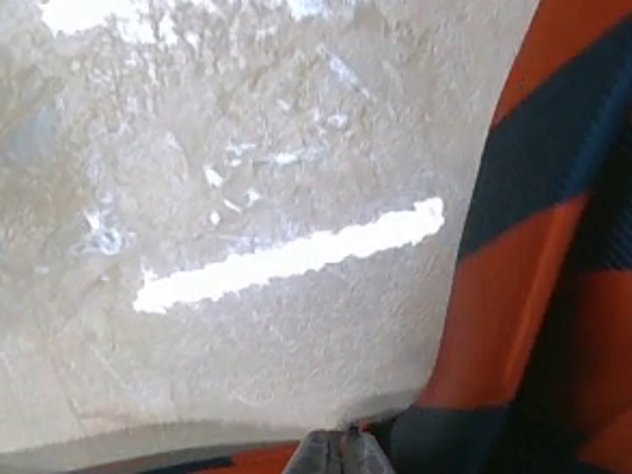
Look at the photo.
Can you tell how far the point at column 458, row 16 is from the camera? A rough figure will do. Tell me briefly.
It's 134 millimetres away.
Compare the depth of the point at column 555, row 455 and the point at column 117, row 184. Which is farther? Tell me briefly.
The point at column 117, row 184 is deeper.
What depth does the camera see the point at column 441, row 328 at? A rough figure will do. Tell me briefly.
Looks like 156 millimetres.
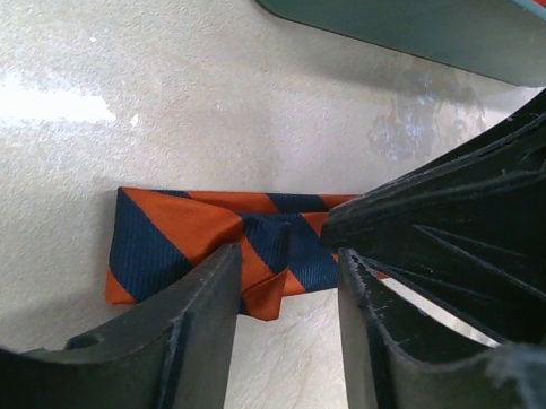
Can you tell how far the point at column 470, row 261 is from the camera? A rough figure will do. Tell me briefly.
It's 131 millimetres away.
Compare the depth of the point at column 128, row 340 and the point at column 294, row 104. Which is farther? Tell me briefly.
The point at column 294, row 104 is deeper.
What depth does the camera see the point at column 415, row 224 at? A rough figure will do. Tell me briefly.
Looks like 139 millimetres.
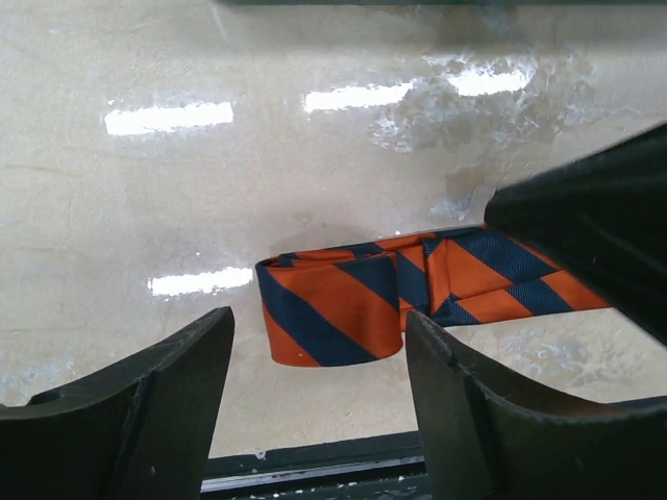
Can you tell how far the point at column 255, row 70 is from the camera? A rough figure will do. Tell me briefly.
It's 209 millimetres away.
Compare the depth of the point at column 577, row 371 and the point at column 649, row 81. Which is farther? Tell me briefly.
The point at column 577, row 371 is deeper.
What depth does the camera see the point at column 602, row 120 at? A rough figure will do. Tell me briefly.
Looks like 224 millimetres.
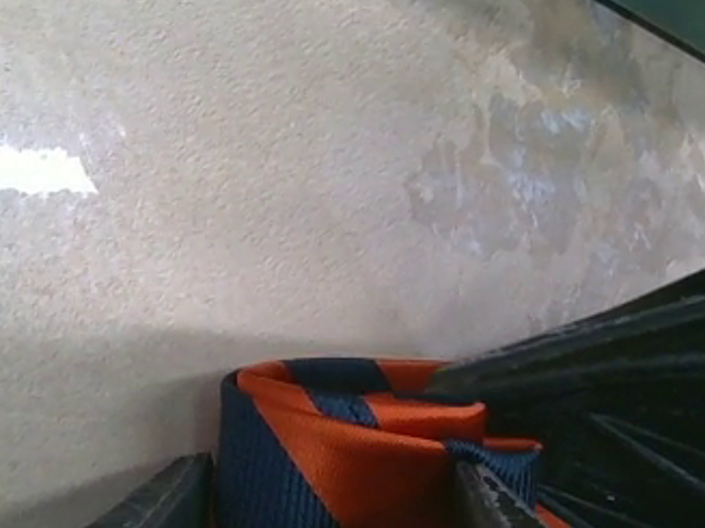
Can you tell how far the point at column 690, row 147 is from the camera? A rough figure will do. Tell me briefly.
It's 260 millimetres away.
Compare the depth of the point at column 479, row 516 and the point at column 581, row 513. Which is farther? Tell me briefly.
The point at column 581, row 513 is deeper.
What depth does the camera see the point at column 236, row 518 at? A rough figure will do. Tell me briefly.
Looks like 133 millimetres.
